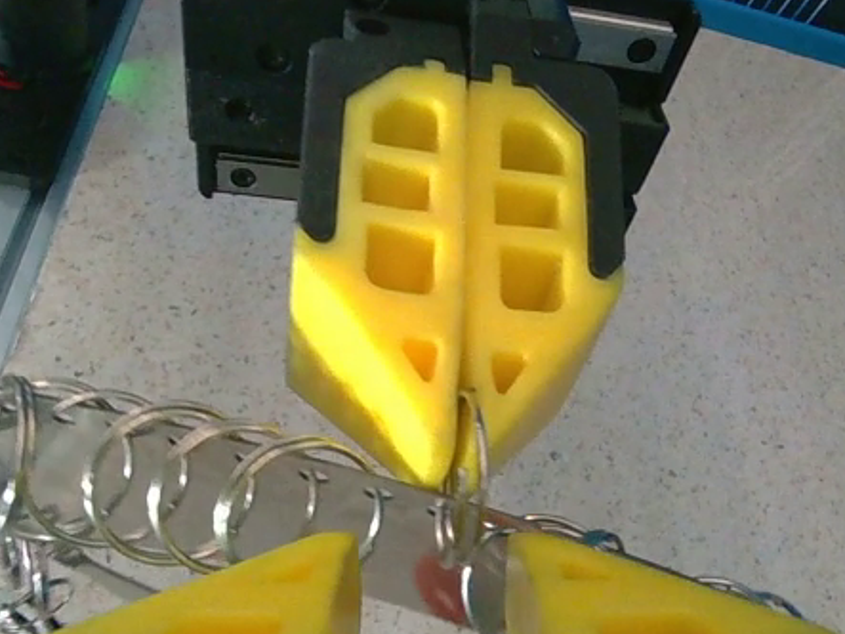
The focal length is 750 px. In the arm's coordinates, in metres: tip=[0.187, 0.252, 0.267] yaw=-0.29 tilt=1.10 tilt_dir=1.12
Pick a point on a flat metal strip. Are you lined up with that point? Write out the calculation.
Flat metal strip: at (363, 505)
Spot straight below the gripper: (405, 594)
Offset right in the image ≈ -0.007 m
Offset up in the image ≈ 0.012 m
Image right, in the arm's axes = (cos(yaw), sin(yaw)) = (cos(-0.29), sin(-0.29)) = (0.958, -0.286)
Image up, in the arm's axes = (-sin(yaw), cos(yaw)) = (0.286, 0.958)
Move = offset right * image right + offset up * image up = -0.007 * (0.958, -0.286) + 0.012 * (0.286, 0.958) = (-0.003, 0.013) m
New position = tip + move = (0.187, 0.252) + (-0.003, 0.013) = (0.184, 0.265) m
Distance to move = sqrt((-0.003)^2 + 0.013^2) = 0.013 m
Lined up (within 0.02 m)? 0.013 < 0.02, so yes
